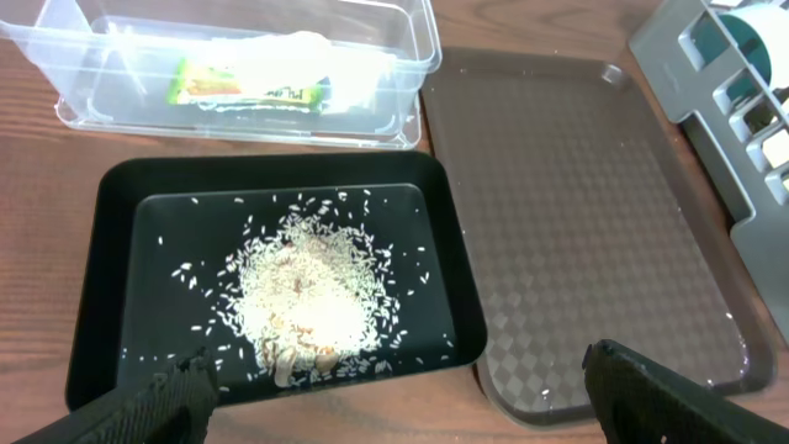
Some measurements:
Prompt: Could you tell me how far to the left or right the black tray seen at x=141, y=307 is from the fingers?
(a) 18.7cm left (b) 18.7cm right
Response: a

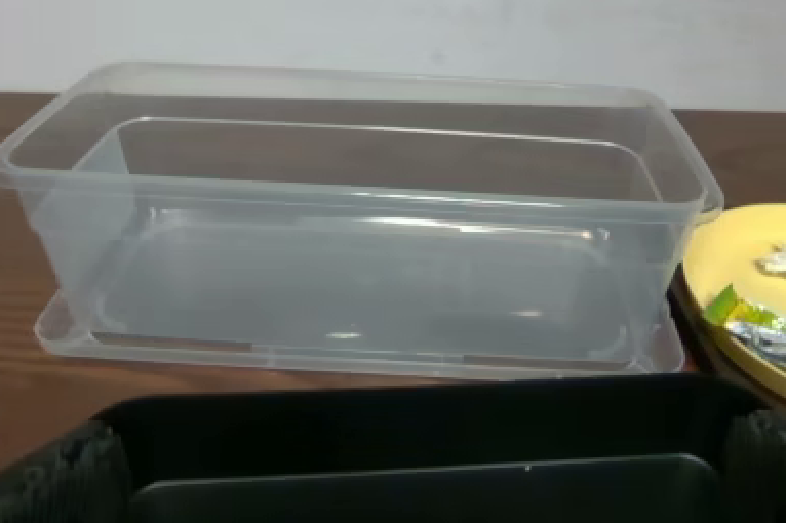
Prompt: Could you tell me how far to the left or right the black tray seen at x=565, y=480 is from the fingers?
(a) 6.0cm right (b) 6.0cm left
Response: a

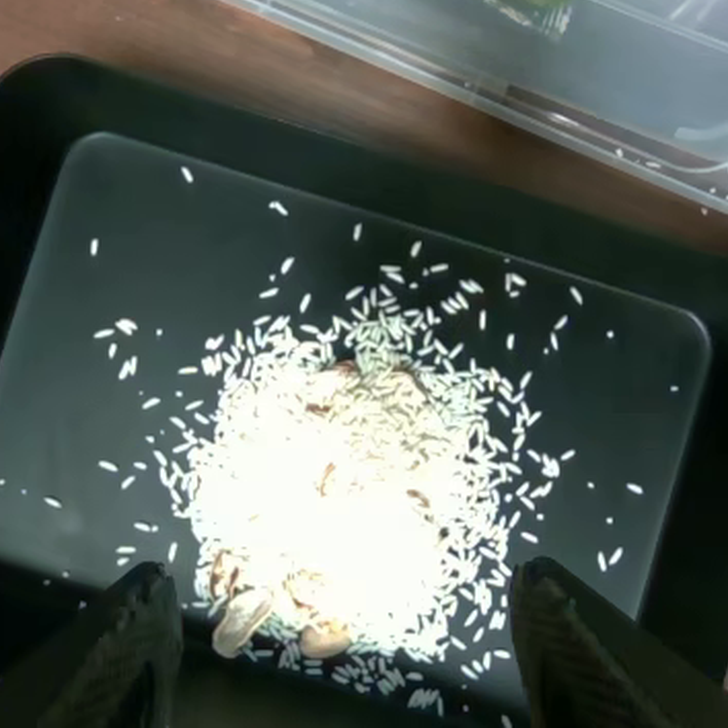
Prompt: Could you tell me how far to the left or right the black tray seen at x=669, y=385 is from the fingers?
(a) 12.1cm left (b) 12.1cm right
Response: b

